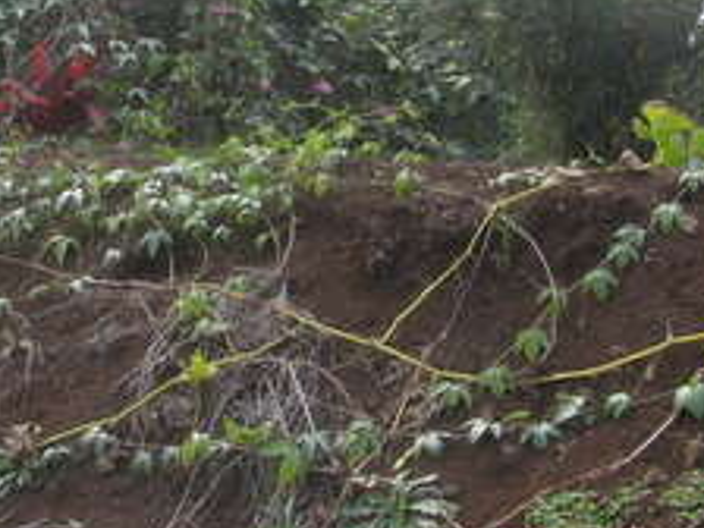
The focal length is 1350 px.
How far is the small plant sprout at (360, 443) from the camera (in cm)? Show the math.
Edges: (358, 418), (357, 468)
Real size ≈ 10.9 cm
Size in the image = sqrt((358 - 357)^2 + (468 - 418)^2) = 50 px
Distance from the camera = focal length * real size / size in the image = 1350 * 10.9 / 50 = 294.3 cm
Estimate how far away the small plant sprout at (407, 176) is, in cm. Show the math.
Edges: (406, 154), (406, 197)
Real size ≈ 11.8 cm
Size in the image = 197 - 154 = 43 px
Distance from the camera = focal length * real size / size in the image = 1350 * 11.8 / 43 = 370.5 cm
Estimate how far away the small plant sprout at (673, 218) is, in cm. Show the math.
Edges: (649, 222), (698, 222)
Real size ≈ 11.4 cm
Size in the image = 698 - 649 = 49 px
Distance from the camera = focal length * real size / size in the image = 1350 * 11.4 / 49 = 314.1 cm
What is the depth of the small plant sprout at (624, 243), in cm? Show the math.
Edges: (636, 223), (616, 270)
Real size ≈ 11.9 cm
Size in the image = sqrt((636 - 616)^2 + (270 - 223)^2) = 51 px
Distance from the camera = focal length * real size / size in the image = 1350 * 11.9 / 51 = 315.0 cm
